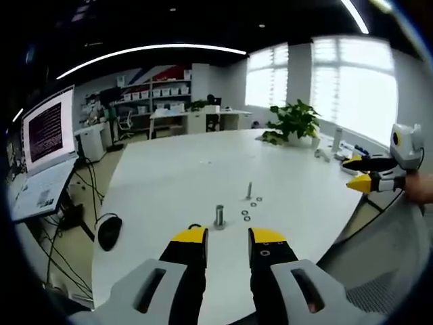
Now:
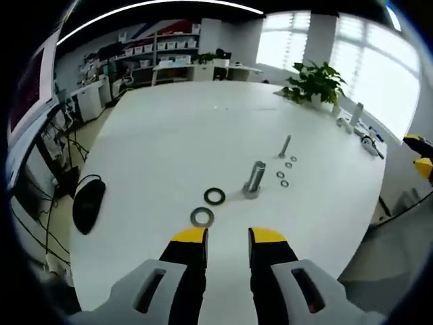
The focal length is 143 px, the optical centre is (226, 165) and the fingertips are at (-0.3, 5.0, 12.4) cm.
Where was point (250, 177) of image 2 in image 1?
[216, 216]
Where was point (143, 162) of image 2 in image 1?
[149, 206]
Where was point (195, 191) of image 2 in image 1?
[185, 224]
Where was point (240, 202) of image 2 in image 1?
[212, 232]
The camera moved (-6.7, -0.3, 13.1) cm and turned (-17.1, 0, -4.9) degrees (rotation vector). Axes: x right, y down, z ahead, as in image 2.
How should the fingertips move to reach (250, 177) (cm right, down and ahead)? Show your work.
Same point in image 1: (216, 216)
Lens distortion: small
Corrected for the turn = (216, 216) rotated by (17.1, 0, 4.9) degrees = (214, 170)
Parallax in x = 214 − 250 = -36 px
Pixels from centre = 214 − 226 = -12 px
Depth = (focal length × move right − pixels from centre × move ahead) / parallax = (143 × (-6.7) − (-12) × 13.1) / (-36) = (-958.1 − (-157.2)) / (-36) = -800.9 / (-36) = 22.2 cm
Right of the camera ≈ 3.9 cm
Down from the camera ≈ 2.0 cm
Offset = (right, down, depth) − fingertips = (3.9, 2.0, 22.2) − (-0.3, 5.0, 12.4) = (4.2, -3.0, 9.8) cm
Is that point where the fingertips would close? no
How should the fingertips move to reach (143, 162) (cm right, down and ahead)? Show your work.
Same point in image 1: (149, 206)
Lens distortion: too large to triangulate
Depth ≈ 27.3 cm
Right of the camera ≈ -17.8 cm
Down from the camera ≈ -0.6 cm
Offset = (right, down, depth) − fingertips = (-17.8, -0.6, 27.3) − (-0.3, 5.0, 12.4) = (-17.5, -5.6, 14.9) cm
Is that point where the fingertips would close? no
